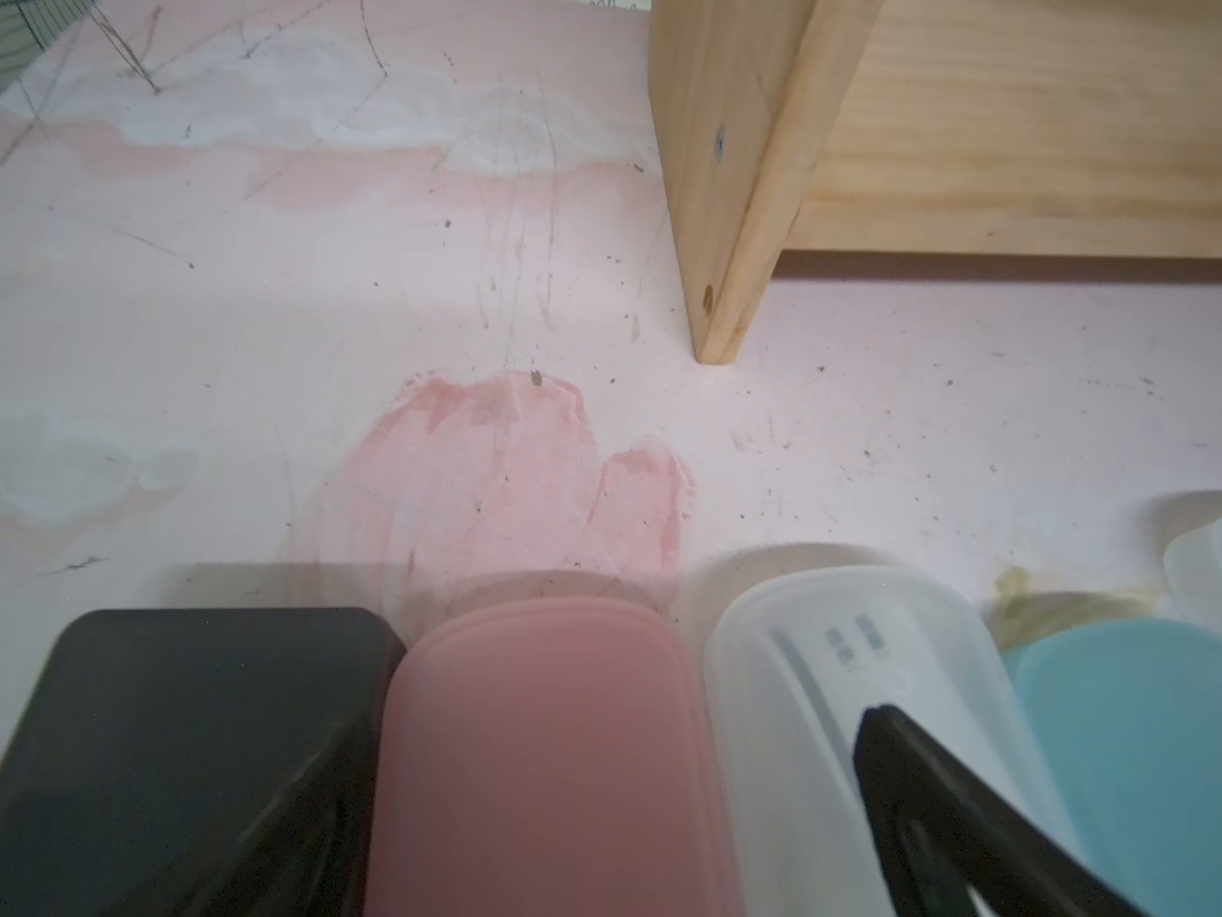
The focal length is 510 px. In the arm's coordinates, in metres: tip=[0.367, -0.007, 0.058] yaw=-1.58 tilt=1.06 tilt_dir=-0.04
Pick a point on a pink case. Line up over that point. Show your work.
Pink case: pixel (543, 754)
Spot straight below the gripper: (610, 750)
Offset right in the image ≈ -0.015 m
Offset up in the image ≈ -0.001 m
Image right, in the arm's axes = (cos(yaw), sin(yaw)) = (cos(-1.58), sin(-1.58)) = (-0.009, -1.000)
Image up, in the arm's axes = (-sin(yaw), cos(yaw)) = (1.000, -0.009)
Move = offset right × image right + offset up × image up = -0.015 × (-0.009, -1.000) + (-0.001) × (1.000, -0.009) = (-0.001, 0.015) m
New position = tip + move = (0.367, -0.007) + (-0.001, 0.015) = (0.366, 0.008) m
Length of the move = √((-0.001)² + 0.015²) = 0.015 m
Lined up already (within 0.02 m)? 0.015 < 0.02, so yes
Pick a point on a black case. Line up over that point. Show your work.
Black case: pixel (169, 754)
Spot straight below the gripper: (610, 750)
Offset right in the image ≈ -0.089 m
Offset up in the image ≈ -0.002 m
Image right, in the arm's axes = (cos(yaw), sin(yaw)) = (cos(-1.58), sin(-1.58)) = (-0.009, -1.000)
Image up, in the arm's axes = (-sin(yaw), cos(yaw)) = (1.000, -0.009)
Move = offset right × image right + offset up × image up = -0.089 × (-0.009, -1.000) + (-0.002) × (1.000, -0.009) = (-0.001, 0.089) m
New position = tip + move = (0.367, -0.007) + (-0.001, 0.089) = (0.366, 0.082) m
Length of the move = √((-0.001)² + 0.089²) = 0.089 m
Lined up already (within 0.02 m)? 0.089 ≥ 0.02, so no
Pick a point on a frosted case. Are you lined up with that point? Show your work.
Frosted case: pixel (829, 697)
Spot straight below the gripper: (610, 750)
Offset right in the image ≈ 0.054 m
Offset up in the image ≈ 0.010 m
Image right, in the arm's axes = (cos(yaw), sin(yaw)) = (cos(-1.58), sin(-1.58)) = (-0.009, -1.000)
Image up, in the arm's axes = (-sin(yaw), cos(yaw)) = (1.000, -0.009)
Move = offset right × image right + offset up × image up = 0.054 × (-0.009, -1.000) + 0.010 × (1.000, -0.009) = (0.010, -0.054) m
New position = tip + move = (0.367, -0.007) + (0.010, -0.054) = (0.377, -0.061) m
Length of the move = √(0.010² + (-0.054)²) = 0.055 m
Lined up (within 0.02 m)? 0.055 ≥ 0.02, so no
